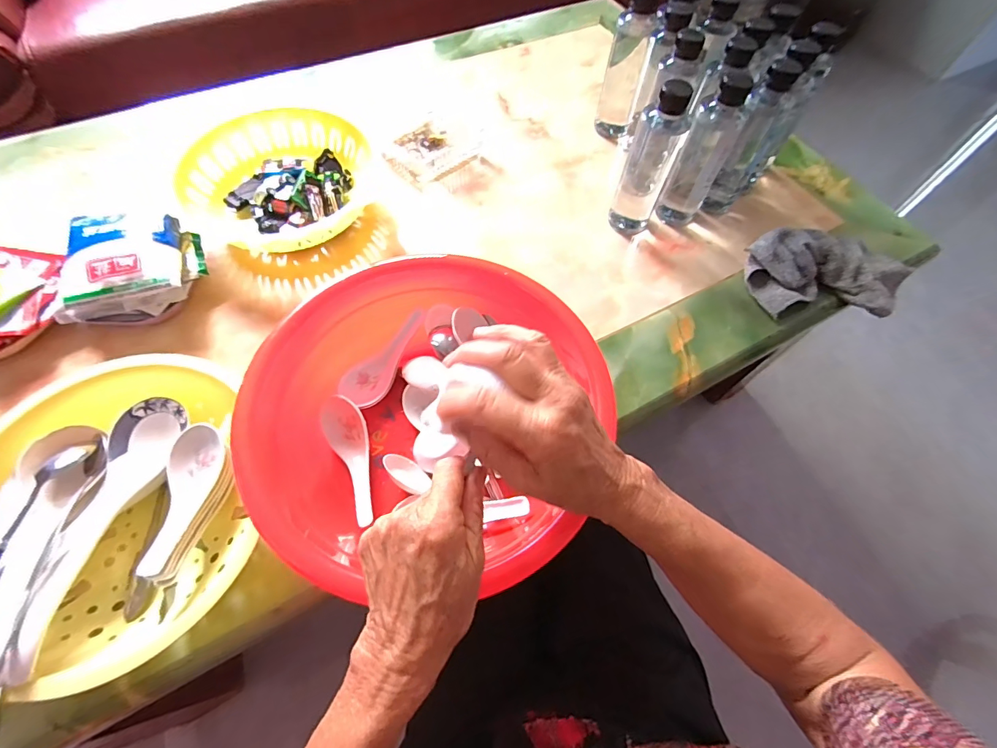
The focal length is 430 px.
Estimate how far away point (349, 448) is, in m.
0.395
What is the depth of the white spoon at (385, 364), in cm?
45.0
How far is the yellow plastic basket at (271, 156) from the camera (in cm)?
55.5
